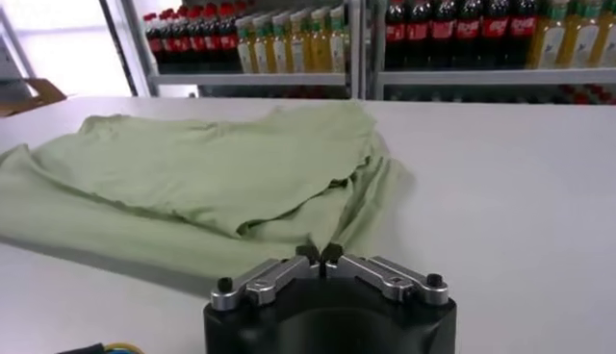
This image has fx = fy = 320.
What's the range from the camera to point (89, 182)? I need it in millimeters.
That's 408 mm.
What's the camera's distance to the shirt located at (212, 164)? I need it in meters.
I'd estimate 0.432 m.
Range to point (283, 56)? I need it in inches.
Roughly 45.5 in.
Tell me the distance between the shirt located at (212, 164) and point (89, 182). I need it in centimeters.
Roughly 15.6 cm in a straight line.
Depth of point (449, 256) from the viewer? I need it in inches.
The camera is 10.2 in from point (449, 256).
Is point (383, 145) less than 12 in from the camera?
no
